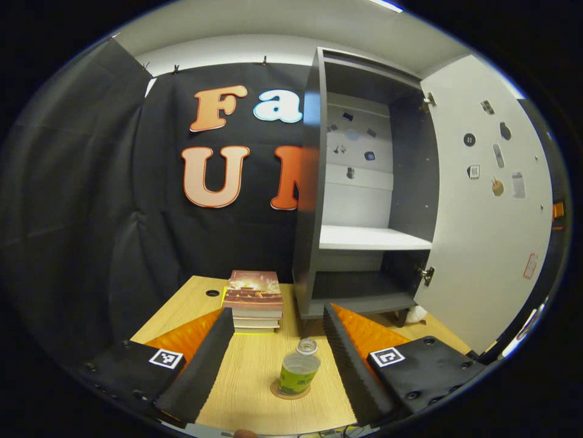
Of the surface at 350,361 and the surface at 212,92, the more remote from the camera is the surface at 212,92.
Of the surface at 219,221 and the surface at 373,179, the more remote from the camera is the surface at 219,221.
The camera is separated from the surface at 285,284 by eighty-five centimetres.
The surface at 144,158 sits seventy-one centimetres from the camera.
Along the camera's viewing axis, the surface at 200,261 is eighty-seven centimetres out.
